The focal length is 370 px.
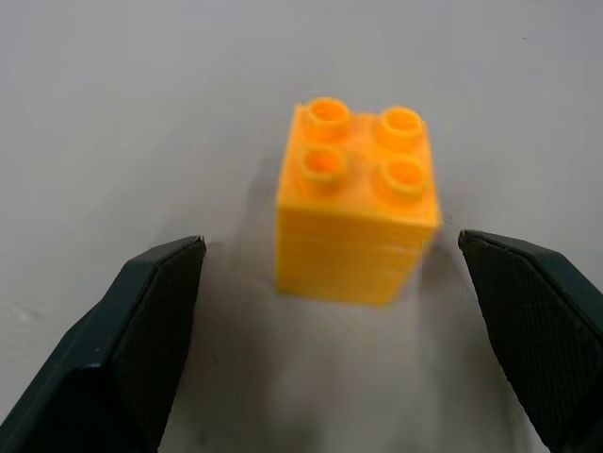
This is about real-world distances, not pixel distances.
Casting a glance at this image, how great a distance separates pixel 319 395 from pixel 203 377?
2.7 centimetres

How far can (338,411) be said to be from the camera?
0.085 meters

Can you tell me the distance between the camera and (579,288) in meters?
0.064

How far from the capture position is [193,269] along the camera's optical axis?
88mm

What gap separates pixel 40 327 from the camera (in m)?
0.091

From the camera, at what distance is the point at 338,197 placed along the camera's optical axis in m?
0.077

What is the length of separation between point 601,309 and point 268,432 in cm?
6.8

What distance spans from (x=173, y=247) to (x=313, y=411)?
1.95 inches

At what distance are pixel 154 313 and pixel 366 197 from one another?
0.047 m

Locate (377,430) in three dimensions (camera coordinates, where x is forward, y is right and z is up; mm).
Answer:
(83, 17, -46)

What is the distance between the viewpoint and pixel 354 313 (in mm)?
101

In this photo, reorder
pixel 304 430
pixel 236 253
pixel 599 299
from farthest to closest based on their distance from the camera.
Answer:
pixel 236 253
pixel 304 430
pixel 599 299

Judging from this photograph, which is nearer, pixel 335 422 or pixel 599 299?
pixel 599 299

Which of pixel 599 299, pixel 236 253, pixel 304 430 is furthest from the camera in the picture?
pixel 236 253

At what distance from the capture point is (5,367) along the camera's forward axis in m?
0.085

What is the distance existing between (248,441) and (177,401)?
0.018 m

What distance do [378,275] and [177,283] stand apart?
46mm

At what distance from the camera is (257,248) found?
108mm

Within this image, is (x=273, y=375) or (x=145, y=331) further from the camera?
(x=273, y=375)

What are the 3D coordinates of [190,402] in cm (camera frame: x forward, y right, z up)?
(8.3, -2.5, -3.9)

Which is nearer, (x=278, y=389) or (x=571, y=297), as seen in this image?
(x=571, y=297)

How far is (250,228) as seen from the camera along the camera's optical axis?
0.365ft

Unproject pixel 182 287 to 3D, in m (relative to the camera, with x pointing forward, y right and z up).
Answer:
(0.081, -0.026, -0.013)
